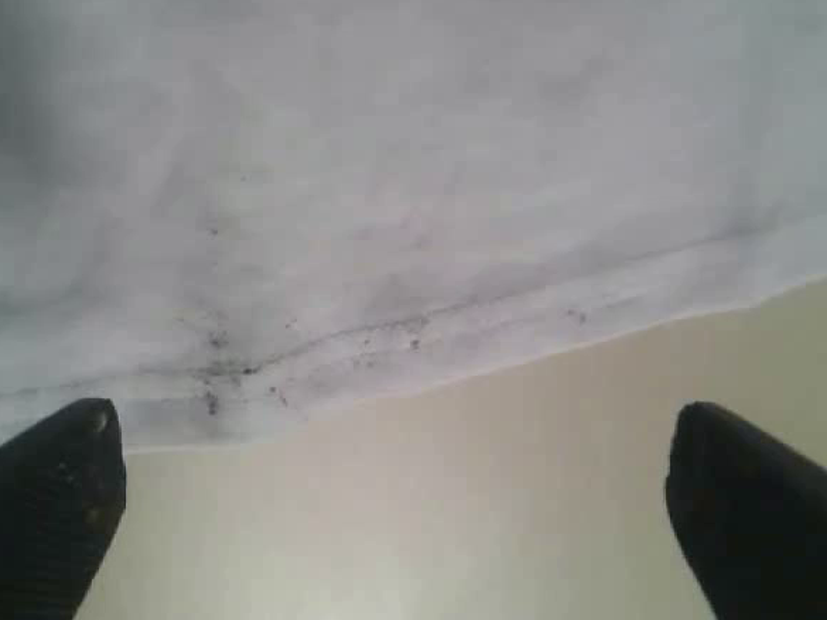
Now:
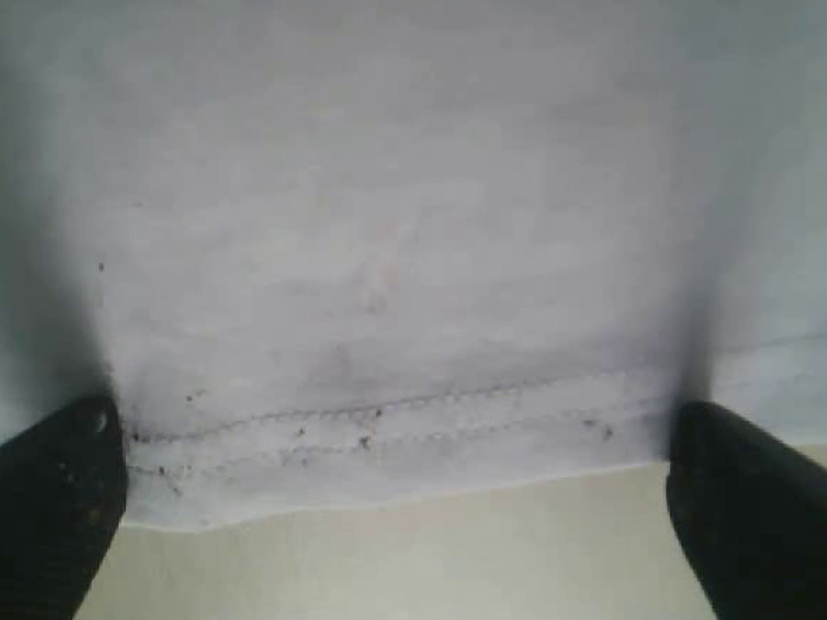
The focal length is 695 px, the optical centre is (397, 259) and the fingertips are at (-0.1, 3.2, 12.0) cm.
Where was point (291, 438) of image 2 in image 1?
[360, 347]
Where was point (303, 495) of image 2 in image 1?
[369, 388]
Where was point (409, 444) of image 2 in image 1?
[446, 342]
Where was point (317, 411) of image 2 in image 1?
[379, 325]
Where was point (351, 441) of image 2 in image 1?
[405, 344]
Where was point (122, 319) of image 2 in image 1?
[233, 272]
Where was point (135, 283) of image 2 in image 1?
[241, 242]
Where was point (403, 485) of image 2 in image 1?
[441, 372]
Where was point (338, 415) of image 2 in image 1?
[394, 326]
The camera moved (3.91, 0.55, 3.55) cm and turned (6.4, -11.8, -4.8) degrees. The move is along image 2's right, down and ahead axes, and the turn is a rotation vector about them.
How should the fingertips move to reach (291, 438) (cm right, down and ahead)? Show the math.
Same point in image 1: (360, 347)
Lens distortion: small
With the camera's turn undone = (360, 347) rotated by (-6.4, 11.8, 4.8) degrees = (494, 431)
Disparity in x = 494 - 291 = 203 px
Pixels from centre = 494 - 397 = 97 px
Depth = (focal length × move right - pixels from centre × move ahead) / disparity = (695 × 3.91 - 97 × 3.55) / 203 = (2717.45 - 344.35) / 203 = 2373.1 / 203 = 11.7 cm
Right of the camera = (x - centre x) × depth / focal length = (291 - 397) × 11.7 / 695 = -1.8 cm
Down from the camera = (y - centre y) × depth / focal length = (438 - 259) × 11.7 / 695 = 3.0 cm
From the fingertips = (right, down, depth) - fingertips = (-1.8, 3.0, 11.7) - (-0.1, 3.2, 12.0) = (-1.7, -0.2, -0.3) cm
If I closed now, would that point be between the fingertips? yes
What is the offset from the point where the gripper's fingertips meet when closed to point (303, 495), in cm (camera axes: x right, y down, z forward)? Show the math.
Same point in image 1: (369, 388)
Lens distortion: small
With the camera's turn undone = (369, 388) rotated by (-6.4, 11.8, 4.8) degrees = (500, 476)
Disparity in x = 500 - 303 = 197 px
Pixels from centre = 500 - 397 = 103 px
Depth = (focal length × move right - pixels from centre × move ahead) / disparity = (695 × 3.91 - 103 × 3.55) / 197 = (2717.45 - 365.65) / 197 = 2351.8 / 197 = 11.9 cm
Right of the camera = (x - centre x) × depth / focal length = (303 - 397) × 11.9 / 695 = -1.6 cm
Down from the camera = (y - centre y) × depth / focal length = (495 - 259) × 11.9 / 695 = 4.0 cm
From the fingertips = (right, down, depth) - fingertips = (-1.6, 4.0, 11.9) - (-0.1, 3.2, 12.0) = (-1.5, 0.8, -0.1) cm
If I closed now, would that point be between the fingertips? yes
